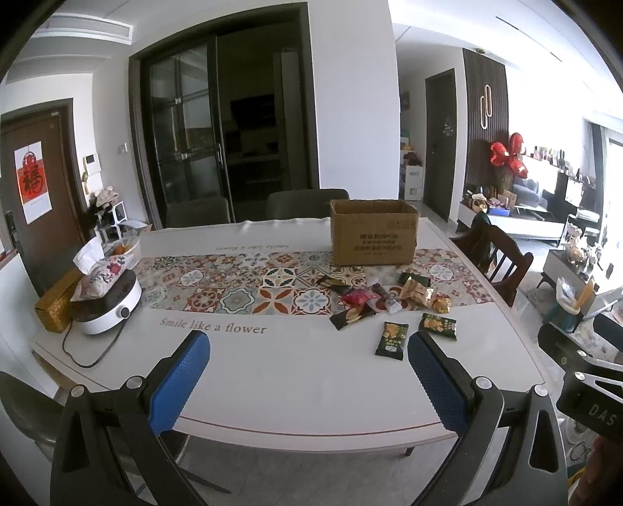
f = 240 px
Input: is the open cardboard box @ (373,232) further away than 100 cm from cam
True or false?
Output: false
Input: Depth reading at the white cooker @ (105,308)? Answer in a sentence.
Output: The picture puts the white cooker @ (105,308) at a depth of 43.3 cm.
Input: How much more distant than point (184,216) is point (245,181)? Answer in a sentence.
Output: Compared with point (184,216), point (245,181) is farther from the lens by 82.7 cm.
